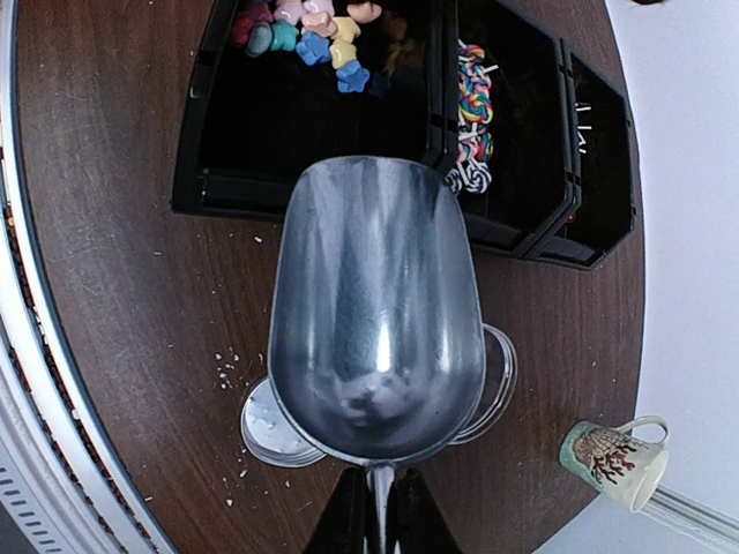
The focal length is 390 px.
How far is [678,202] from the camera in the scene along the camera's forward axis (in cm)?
45.9

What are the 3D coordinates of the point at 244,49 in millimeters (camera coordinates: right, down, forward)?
(-82, -140, 206)

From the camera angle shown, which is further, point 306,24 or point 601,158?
point 601,158

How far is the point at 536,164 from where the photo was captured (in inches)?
10.64

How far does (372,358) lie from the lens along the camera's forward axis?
102 millimetres

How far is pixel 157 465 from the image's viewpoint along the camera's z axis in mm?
245

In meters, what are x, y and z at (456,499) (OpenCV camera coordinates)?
(0.093, 0.257, 0.391)

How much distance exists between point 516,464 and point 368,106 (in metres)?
0.437

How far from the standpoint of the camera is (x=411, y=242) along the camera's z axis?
0.115 metres

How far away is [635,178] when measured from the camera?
0.500 meters

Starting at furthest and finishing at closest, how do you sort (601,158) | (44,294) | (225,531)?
(601,158)
(225,531)
(44,294)

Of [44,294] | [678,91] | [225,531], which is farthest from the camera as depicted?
[678,91]

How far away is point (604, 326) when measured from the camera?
1.568 feet

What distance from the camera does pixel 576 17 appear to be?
1.291 feet

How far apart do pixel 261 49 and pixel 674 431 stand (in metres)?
0.813

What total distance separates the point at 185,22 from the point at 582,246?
1.211ft

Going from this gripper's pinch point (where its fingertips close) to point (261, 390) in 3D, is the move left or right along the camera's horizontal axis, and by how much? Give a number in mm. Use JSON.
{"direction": "left", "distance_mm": 87}

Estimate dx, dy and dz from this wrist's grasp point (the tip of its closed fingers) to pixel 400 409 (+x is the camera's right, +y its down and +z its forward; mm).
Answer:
(5, -20, 5)

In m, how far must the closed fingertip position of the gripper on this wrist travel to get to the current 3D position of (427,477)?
0.318

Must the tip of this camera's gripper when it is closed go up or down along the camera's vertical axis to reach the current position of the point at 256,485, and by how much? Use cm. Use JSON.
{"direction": "down", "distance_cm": 12.2}

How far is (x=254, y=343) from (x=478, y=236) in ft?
0.574

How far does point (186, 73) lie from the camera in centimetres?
22.4

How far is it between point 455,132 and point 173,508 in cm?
34.3

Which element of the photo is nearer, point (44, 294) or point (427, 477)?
point (44, 294)

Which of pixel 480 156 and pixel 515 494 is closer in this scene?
pixel 480 156

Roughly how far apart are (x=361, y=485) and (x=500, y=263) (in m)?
0.318

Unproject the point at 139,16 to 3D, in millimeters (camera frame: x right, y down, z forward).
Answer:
(-167, -182, 199)
